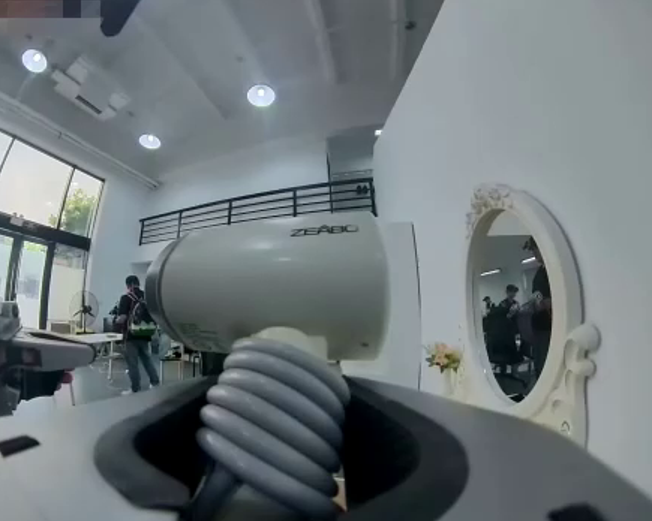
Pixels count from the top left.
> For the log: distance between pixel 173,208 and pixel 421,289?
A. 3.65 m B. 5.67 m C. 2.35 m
B.
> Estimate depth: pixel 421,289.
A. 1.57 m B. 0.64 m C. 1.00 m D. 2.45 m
A.
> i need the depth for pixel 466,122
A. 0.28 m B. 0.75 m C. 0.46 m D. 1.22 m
B.
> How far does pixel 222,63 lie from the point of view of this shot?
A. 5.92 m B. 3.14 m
B.
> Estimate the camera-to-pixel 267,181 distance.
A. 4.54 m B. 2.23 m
A.
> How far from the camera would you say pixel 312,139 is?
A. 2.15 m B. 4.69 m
B.
